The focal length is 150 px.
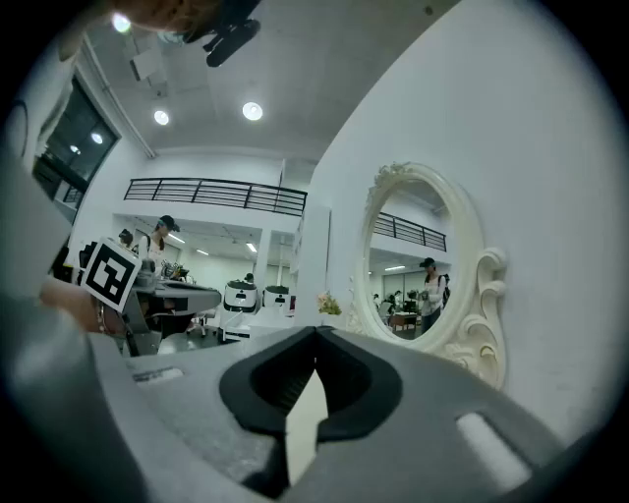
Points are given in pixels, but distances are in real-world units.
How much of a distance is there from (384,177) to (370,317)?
57.9cm

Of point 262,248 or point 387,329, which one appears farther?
point 262,248

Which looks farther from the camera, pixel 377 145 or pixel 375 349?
pixel 377 145

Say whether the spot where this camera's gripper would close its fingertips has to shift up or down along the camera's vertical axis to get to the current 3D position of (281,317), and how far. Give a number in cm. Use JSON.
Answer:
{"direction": "down", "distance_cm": 65.5}

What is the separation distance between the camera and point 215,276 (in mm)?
5309

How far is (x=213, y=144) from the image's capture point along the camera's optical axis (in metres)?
3.662

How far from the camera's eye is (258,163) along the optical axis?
4.243 meters

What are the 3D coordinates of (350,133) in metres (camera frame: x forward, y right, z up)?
(1.137, 0.322, 1.092)

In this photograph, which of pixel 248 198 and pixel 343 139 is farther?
pixel 248 198

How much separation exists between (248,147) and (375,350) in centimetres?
554.6

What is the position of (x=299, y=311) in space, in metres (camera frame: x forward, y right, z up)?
(1.162, -0.133, -0.499)

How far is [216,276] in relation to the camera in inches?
209.24

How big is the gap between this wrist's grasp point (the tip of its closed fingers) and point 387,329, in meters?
0.529

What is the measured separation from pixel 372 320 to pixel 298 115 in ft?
15.231

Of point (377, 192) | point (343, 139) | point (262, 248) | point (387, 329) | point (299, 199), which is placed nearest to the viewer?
point (387, 329)

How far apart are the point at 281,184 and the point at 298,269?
385.4 centimetres

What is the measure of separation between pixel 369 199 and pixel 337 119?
4.070 m

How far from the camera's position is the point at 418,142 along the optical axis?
39.0cm

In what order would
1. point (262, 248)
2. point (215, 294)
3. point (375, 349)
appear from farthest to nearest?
1. point (262, 248)
2. point (215, 294)
3. point (375, 349)

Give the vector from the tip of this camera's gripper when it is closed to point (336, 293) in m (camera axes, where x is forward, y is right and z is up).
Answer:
(0.895, 0.154, -0.240)

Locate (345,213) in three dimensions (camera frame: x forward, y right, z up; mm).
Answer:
(1061, 221, 277)

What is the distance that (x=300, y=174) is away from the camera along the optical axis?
14.709ft

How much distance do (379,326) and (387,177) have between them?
0.589m

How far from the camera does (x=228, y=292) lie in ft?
7.703

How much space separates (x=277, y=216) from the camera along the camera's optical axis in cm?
366.2

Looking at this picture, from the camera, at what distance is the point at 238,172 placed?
4.033m

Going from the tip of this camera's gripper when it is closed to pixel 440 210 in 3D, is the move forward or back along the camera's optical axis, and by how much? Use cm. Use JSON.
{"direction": "forward", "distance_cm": 24.4}
